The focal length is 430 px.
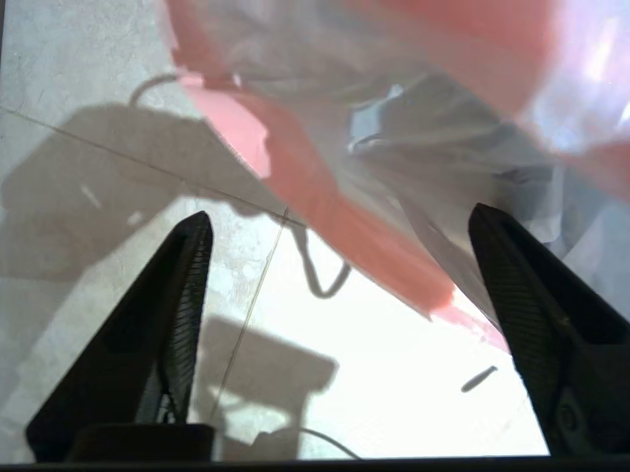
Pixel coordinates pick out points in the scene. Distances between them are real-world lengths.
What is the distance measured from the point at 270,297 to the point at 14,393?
1.226 ft

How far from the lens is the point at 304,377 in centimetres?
47.6

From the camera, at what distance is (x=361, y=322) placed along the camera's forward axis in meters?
0.445

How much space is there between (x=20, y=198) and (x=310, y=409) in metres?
0.392

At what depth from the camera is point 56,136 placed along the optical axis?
0.409 meters

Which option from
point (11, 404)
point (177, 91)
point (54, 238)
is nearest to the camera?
point (177, 91)

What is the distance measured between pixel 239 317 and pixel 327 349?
0.102 meters

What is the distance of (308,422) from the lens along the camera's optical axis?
496mm

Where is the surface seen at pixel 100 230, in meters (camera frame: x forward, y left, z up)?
(0.440, 0.226, 0.006)

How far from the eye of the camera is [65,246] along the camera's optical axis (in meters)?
0.451

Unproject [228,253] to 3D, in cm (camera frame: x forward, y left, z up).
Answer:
(43.4, 8.9, -1.8)

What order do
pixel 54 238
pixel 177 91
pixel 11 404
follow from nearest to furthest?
pixel 177 91 < pixel 54 238 < pixel 11 404

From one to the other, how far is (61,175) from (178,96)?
153mm

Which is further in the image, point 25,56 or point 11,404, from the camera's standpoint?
point 11,404

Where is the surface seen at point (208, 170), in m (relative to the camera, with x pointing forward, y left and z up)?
(0.406, 0.103, 0.063)

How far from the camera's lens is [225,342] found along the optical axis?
0.471 meters

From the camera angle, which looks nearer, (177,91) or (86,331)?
(177,91)

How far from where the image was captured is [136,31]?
1.206 ft

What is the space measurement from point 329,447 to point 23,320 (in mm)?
393

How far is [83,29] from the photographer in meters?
0.371

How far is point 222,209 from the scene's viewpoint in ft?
1.369

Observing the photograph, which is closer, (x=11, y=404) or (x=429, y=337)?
(x=429, y=337)

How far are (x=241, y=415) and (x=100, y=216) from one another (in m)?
0.280
